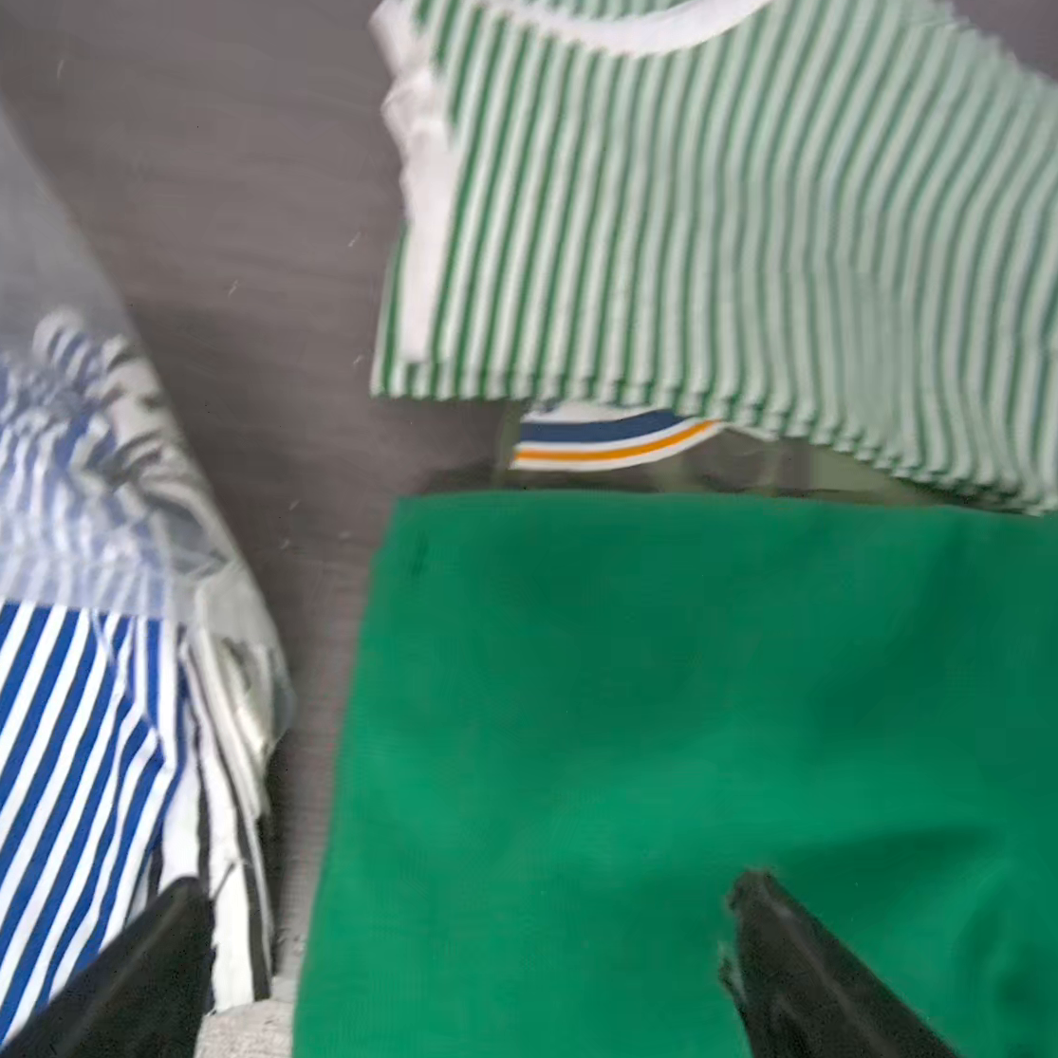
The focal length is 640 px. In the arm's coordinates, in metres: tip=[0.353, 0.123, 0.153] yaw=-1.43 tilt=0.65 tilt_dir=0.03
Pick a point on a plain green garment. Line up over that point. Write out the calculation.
Plain green garment: pixel (643, 708)
Spot straight below the gripper: (478, 792)
Offset right in the image: about 0.047 m
Offset up in the image: about 0.022 m
Image right, in the arm's axes = (cos(yaw), sin(yaw)) = (cos(-1.43), sin(-1.43)) = (0.140, -0.990)
Image up, in the arm's axes = (-sin(yaw), cos(yaw)) = (0.990, 0.140)
Move = offset right * image right + offset up * image up = 0.047 * (0.140, -0.990) + 0.022 * (0.990, 0.140) = (0.028, -0.043) m
Target = tip + move = (0.353, 0.123) + (0.028, -0.043) = (0.381, 0.080) m
Length of the move = sqrt(0.028^2 + (-0.043)^2) = 0.051 m
Lined up to begin with (within 0.02 m)? 0.051 >= 0.02, so no
